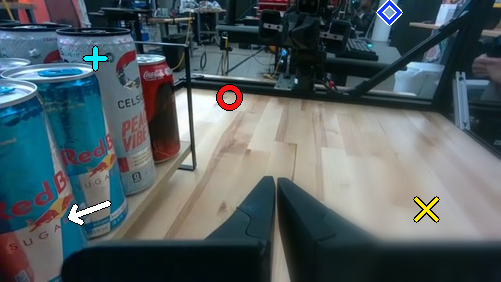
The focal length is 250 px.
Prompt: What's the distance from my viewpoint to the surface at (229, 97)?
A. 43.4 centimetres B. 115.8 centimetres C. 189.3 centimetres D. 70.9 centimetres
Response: D

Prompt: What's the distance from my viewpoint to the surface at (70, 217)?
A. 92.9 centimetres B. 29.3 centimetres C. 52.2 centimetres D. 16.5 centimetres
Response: D

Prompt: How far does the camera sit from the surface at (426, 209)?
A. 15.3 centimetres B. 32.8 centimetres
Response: B

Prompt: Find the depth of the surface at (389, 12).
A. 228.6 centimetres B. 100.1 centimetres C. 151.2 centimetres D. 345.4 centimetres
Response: D

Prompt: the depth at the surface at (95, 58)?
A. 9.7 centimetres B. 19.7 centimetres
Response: B

